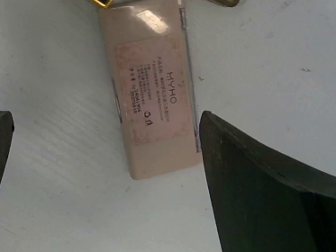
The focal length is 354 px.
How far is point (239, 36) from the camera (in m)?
0.21
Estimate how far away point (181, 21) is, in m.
0.19
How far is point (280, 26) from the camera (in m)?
0.21
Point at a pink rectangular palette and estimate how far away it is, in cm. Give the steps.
Location: (151, 87)
Edges: (115, 93), (191, 80)
Span in the image = √((191 - 115)² + (93 - 80)²) = 77 px
Actual span ≈ 4.4 cm
Distance from the camera = focal length × actual span / span in the image = 354 × 4.4 / 77 = 20.2 cm
